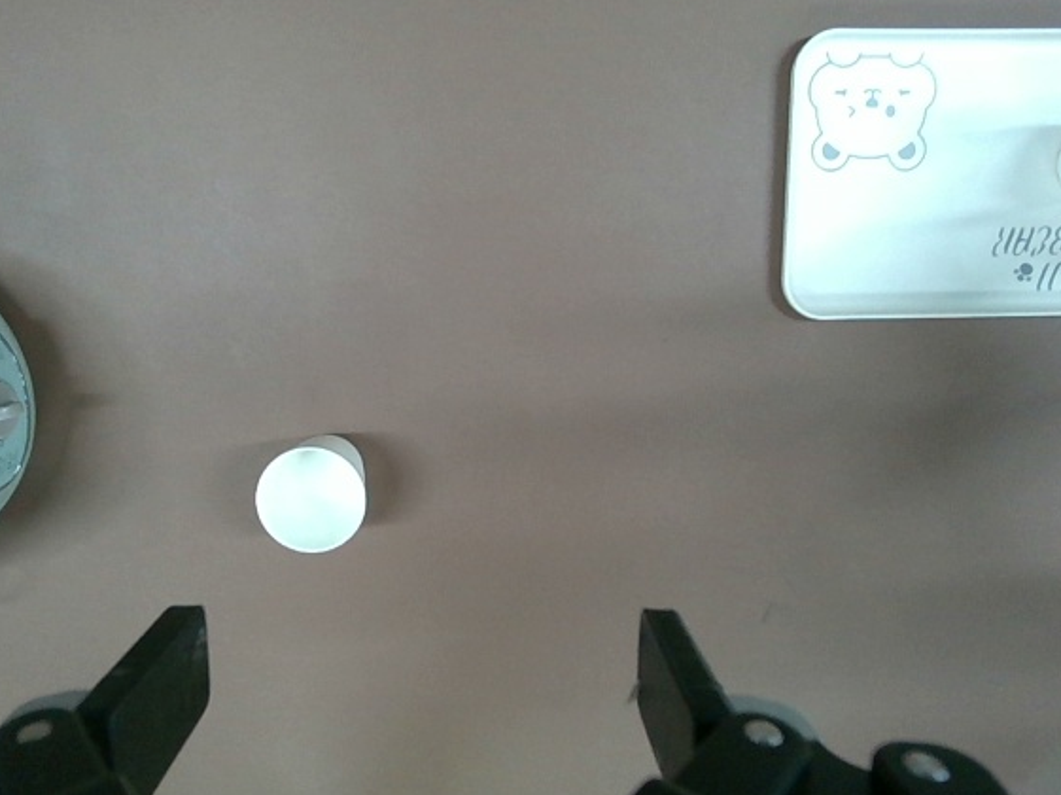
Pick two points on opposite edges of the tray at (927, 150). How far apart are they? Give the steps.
Physical size ≈ 22.2 cm
Opposite edges: (925, 31), (925, 317)
Size in pixels = 317 - 31 = 286 px
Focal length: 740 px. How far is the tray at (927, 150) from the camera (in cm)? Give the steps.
Depth = focal length * physical size / size in pixels = 740 * 22.2 / 286 = 57.4 cm
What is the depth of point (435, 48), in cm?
55.1
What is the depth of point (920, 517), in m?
0.624
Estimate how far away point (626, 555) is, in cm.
61.6
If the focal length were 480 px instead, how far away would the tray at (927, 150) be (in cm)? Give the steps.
Depth = focal length * physical size / size in pixels = 480 * 22.2 / 286 = 37.3 cm
